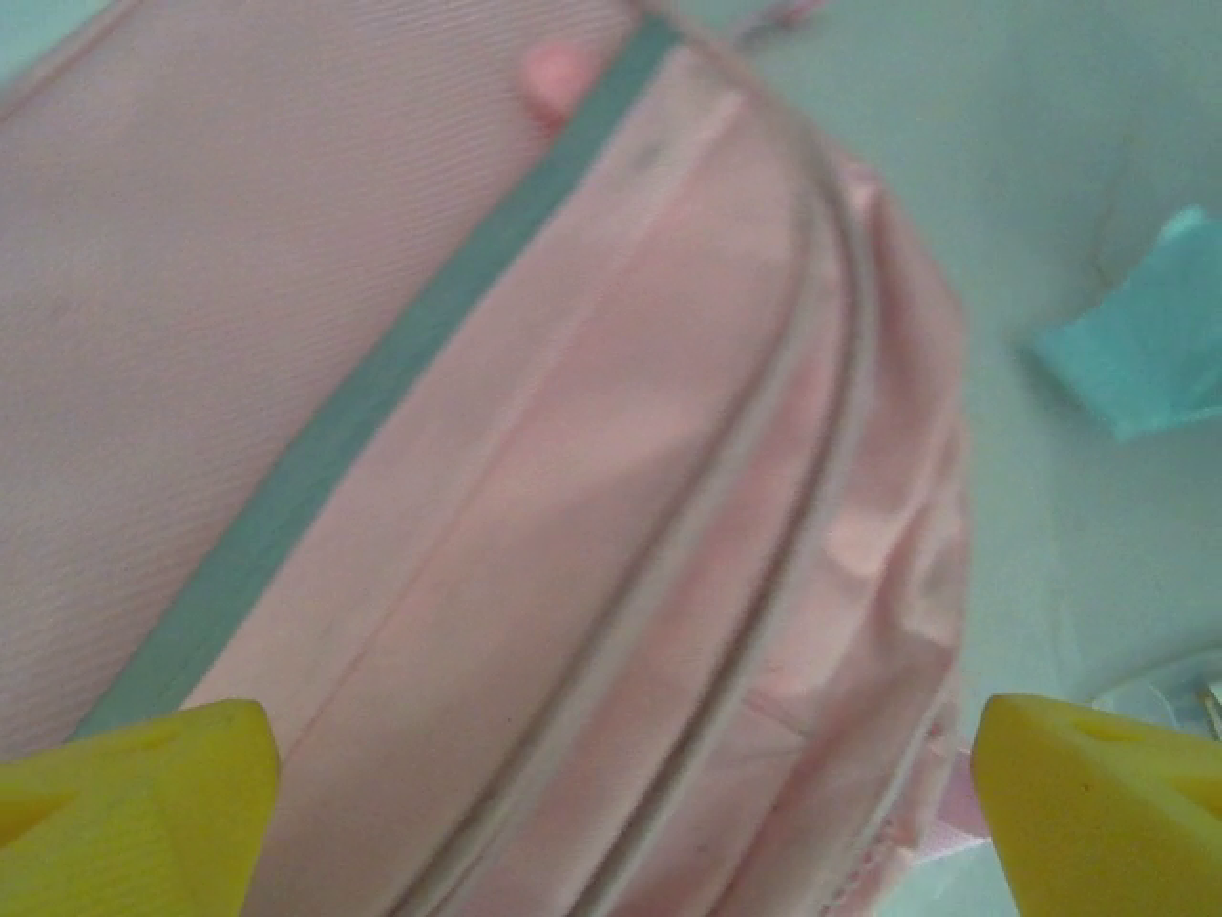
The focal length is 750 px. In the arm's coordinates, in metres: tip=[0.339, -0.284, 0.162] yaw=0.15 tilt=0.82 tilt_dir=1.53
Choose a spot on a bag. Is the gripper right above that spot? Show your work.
Bag: at (569, 553)
Spot straight below the gripper: (587, 735)
Offset right in the image ~ -0.004 m
Offset up in the image ~ 0.029 m
Image right, in the arm's axes = (cos(yaw), sin(yaw)) = (cos(0.15), sin(0.15)) = (0.989, 0.149)
Image up, in the arm's axes = (-sin(yaw), cos(yaw)) = (-0.149, 0.989)
Move = offset right * image right + offset up * image up = -0.004 * (0.989, 0.149) + 0.029 * (-0.149, 0.989) = (-0.008, 0.028) m
Goal = tip + move = (0.339, -0.284) + (-0.008, 0.028) = (0.331, -0.256) m
Distance to move = sqrt((-0.008)**2 + 0.028**2) = 0.029 m
Lined up (within 0.02 m)? 0.029 >= 0.02, so no
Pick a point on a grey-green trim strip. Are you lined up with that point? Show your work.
Grey-green trim strip: at (218, 597)
Spot straight below the gripper: (587, 735)
Offset right in the image ~ -0.058 m
Offset up in the image ~ 0.020 m
Image right, in the arm's axes = (cos(yaw), sin(yaw)) = (cos(0.15), sin(0.15)) = (0.989, 0.149)
Image up, in the arm's axes = (-sin(yaw), cos(yaw)) = (-0.149, 0.989)
Move = offset right * image right + offset up * image up = -0.058 * (0.989, 0.149) + 0.020 * (-0.149, 0.989) = (-0.060, 0.011) m
Goal = tip + move = (0.339, -0.284) + (-0.060, 0.011) = (0.279, -0.273) m
Distance to move = sqrt((-0.060)**2 + 0.011**2) = 0.061 m
Lined up (within 0.02 m)? 0.061 >= 0.02, so no
